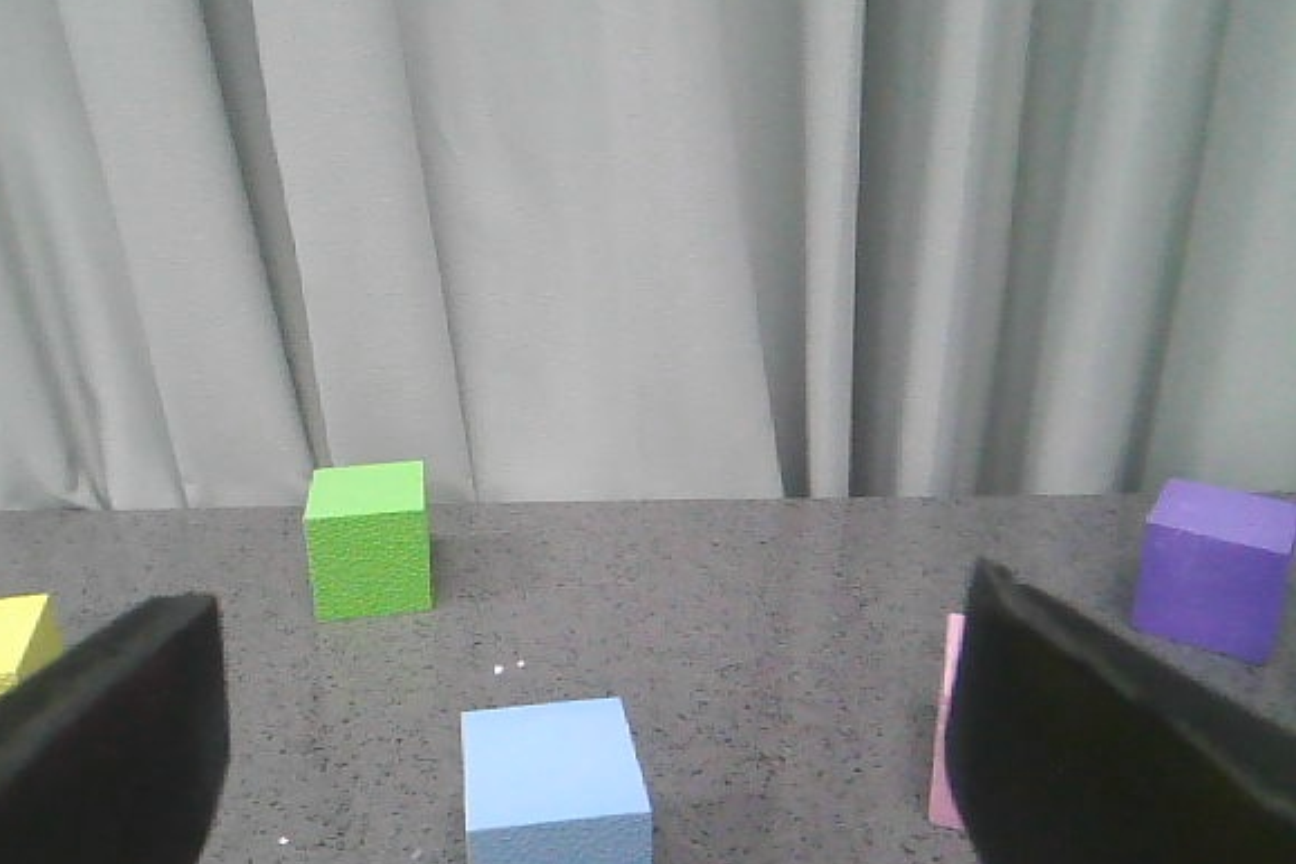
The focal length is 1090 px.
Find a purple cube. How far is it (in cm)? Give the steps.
Location: (1216, 542)
Edge pixels: (1200, 645), (1230, 491)
Span in the image = √((1230 - 1200)² + (645 - 491)²) = 157 px
Physical span ≈ 7.7 cm
Depth = focal length · physical span / span in the image = 1090 · 7.7 / 157 = 53.5 cm
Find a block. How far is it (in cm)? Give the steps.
Location: (560, 806)
Edge pixels: (466, 839), (649, 827)
Span in the image = √((649 - 466)² + (839 - 827)²) = 183 px
Physical span ≈ 5.9 cm
Depth = focal length · physical span / span in the image = 1090 · 5.9 / 183 = 35.1 cm
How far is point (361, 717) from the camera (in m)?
0.500
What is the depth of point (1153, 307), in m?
0.678
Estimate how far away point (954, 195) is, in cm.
64.1
